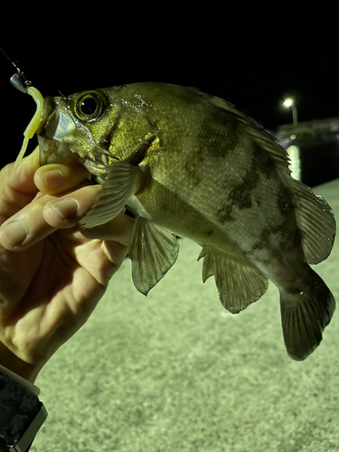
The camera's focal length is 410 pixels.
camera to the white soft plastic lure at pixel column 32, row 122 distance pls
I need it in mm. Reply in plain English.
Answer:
The white soft plastic lure at pixel column 32, row 122 lies at roughly 228mm from the camera.
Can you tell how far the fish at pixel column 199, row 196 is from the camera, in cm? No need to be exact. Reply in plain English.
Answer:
From where the picture was taken, the fish at pixel column 199, row 196 is about 23cm away.
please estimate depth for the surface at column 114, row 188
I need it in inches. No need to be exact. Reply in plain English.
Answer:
The range from the camera to the surface at column 114, row 188 is 9in.
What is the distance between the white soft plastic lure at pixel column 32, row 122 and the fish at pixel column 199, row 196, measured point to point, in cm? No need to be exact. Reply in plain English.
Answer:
Measured point to point, the white soft plastic lure at pixel column 32, row 122 and the fish at pixel column 199, row 196 are 10cm apart.
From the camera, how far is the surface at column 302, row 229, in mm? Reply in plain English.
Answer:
In this image, the depth of the surface at column 302, row 229 is roughly 248mm.
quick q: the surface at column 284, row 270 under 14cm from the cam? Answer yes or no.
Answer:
No.
